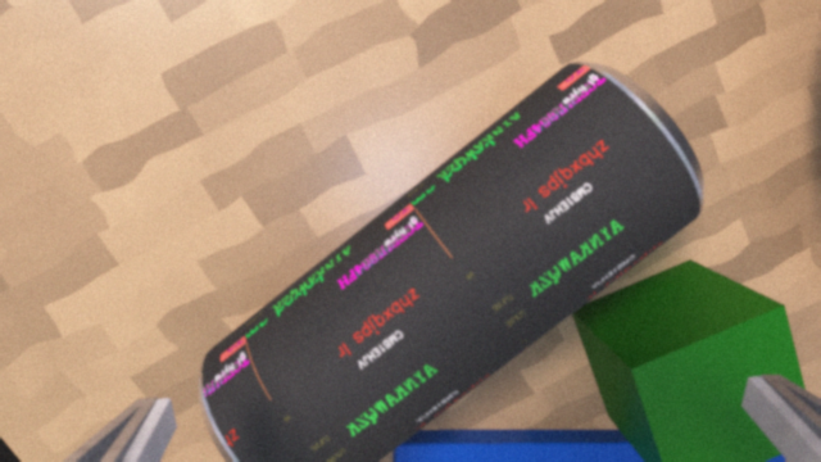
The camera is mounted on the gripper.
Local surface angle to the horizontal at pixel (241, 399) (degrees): 38 deg
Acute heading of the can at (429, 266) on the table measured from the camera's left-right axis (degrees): 38 deg
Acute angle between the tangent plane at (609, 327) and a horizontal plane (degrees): 90 deg
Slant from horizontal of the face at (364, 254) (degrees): 63 deg
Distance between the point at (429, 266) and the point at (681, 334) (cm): 8 cm
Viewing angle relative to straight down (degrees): 14 deg
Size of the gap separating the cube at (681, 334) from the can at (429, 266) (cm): 2 cm
